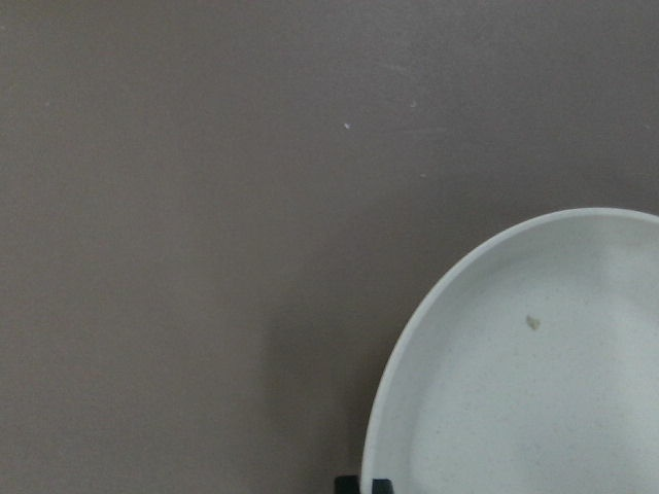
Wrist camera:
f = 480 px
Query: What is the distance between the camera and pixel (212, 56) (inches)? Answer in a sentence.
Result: Pixel (212, 56) appears at a camera distance of 7.3 inches.
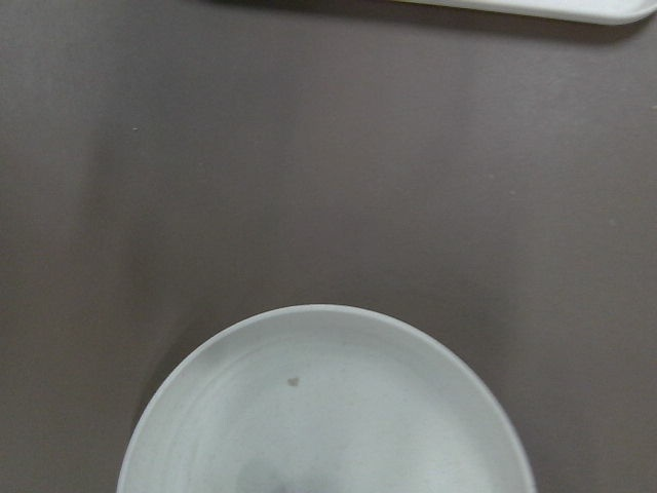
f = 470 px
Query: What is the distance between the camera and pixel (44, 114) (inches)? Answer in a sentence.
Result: Pixel (44, 114) appears at a camera distance of 10.9 inches.
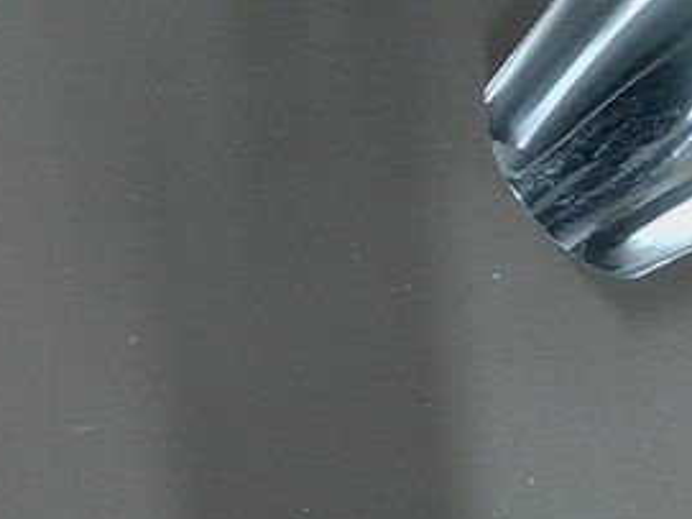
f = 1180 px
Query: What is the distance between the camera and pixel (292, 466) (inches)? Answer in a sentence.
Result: Pixel (292, 466) appears at a camera distance of 14.7 inches.
